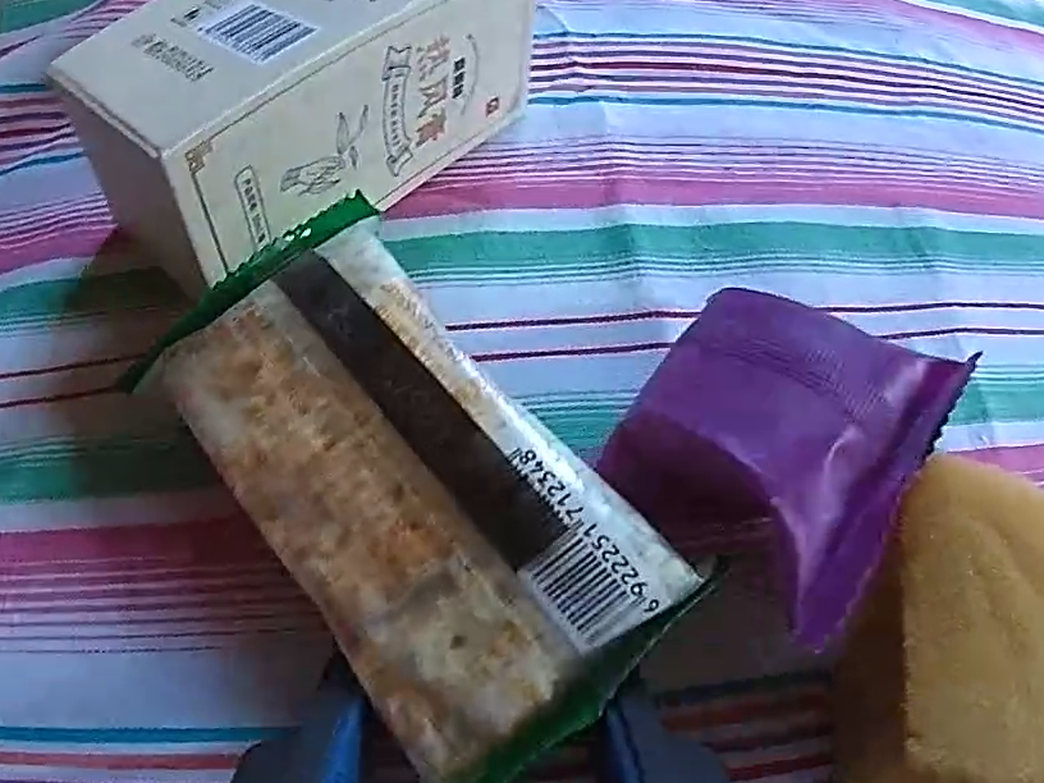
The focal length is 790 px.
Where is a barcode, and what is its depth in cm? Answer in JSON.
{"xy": [571, 580], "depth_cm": 11.0}
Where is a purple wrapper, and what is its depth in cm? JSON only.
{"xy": [791, 424], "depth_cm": 11.1}
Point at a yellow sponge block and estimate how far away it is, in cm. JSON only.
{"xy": [1004, 706], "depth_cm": 9.1}
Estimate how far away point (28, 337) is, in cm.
15.7
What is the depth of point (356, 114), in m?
0.14
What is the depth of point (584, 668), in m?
0.11
